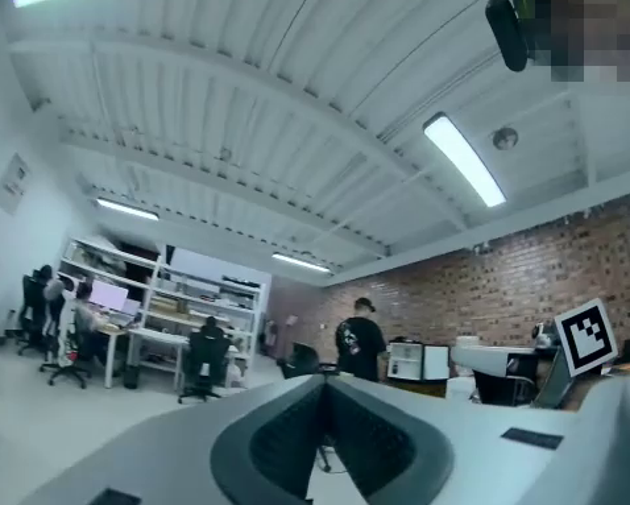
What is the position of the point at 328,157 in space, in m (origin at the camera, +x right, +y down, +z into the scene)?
(0.191, -1.399, 2.784)

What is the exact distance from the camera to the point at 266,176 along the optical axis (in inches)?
133.10

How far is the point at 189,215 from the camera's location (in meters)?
5.122

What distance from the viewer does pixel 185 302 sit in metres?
4.625

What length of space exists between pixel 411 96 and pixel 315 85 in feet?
3.406

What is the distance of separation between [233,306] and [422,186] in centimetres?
521.8

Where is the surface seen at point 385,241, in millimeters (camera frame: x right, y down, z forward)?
(1772, -281, 4819)

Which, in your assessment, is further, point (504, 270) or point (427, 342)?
point (427, 342)

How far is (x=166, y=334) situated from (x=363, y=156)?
5.444m

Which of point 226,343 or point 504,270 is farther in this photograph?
point 226,343

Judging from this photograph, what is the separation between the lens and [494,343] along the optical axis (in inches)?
82.65

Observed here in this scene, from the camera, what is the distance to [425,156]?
2346 millimetres

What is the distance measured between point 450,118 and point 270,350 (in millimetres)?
8107

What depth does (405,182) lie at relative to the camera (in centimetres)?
259.4

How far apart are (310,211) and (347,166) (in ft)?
4.923

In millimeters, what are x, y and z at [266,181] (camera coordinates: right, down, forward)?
(-878, -1299, 3504)

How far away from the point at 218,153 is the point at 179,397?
433.2 cm

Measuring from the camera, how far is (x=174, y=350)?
425.7cm

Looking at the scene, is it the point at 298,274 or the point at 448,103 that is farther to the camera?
the point at 298,274

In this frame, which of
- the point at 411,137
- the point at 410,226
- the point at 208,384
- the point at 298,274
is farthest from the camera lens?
the point at 298,274

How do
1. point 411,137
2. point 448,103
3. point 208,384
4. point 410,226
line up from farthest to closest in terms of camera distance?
point 410,226, point 208,384, point 411,137, point 448,103

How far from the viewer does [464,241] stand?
3088mm

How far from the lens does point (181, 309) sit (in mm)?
4527
